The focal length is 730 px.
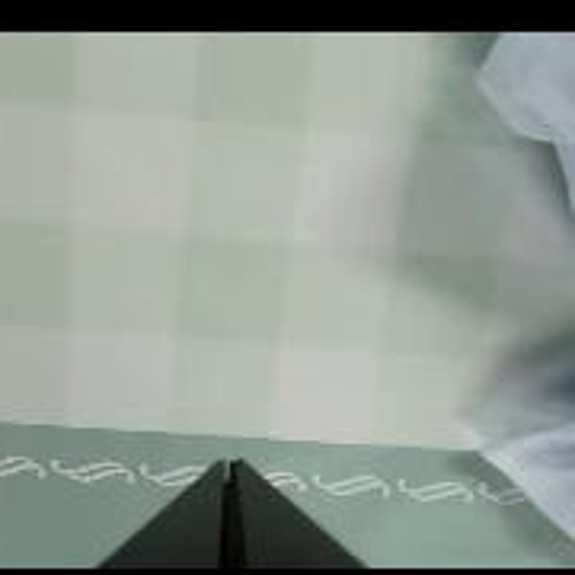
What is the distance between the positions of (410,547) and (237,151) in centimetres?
19.6

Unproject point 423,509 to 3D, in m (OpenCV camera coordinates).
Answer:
(0.063, 0.103, 0.339)

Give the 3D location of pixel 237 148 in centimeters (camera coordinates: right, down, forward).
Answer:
(-1.9, -5.3, 28.4)

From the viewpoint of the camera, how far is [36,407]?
0.296 metres

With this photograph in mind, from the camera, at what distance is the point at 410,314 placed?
312 millimetres

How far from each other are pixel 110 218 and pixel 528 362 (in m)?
0.188

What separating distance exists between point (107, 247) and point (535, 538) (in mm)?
240

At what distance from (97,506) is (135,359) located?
0.072 metres

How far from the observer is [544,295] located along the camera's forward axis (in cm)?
31.9

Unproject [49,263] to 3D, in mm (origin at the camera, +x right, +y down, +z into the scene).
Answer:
(-94, -10, 285)

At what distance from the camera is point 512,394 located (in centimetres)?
32.9

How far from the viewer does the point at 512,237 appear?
310 mm

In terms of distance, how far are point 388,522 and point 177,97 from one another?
0.209 meters

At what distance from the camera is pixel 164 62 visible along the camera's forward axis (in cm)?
27.2

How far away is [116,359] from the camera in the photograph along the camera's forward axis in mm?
297

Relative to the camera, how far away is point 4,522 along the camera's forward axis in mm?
308

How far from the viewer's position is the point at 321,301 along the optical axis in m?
0.305

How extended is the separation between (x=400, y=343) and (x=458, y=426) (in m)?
0.049
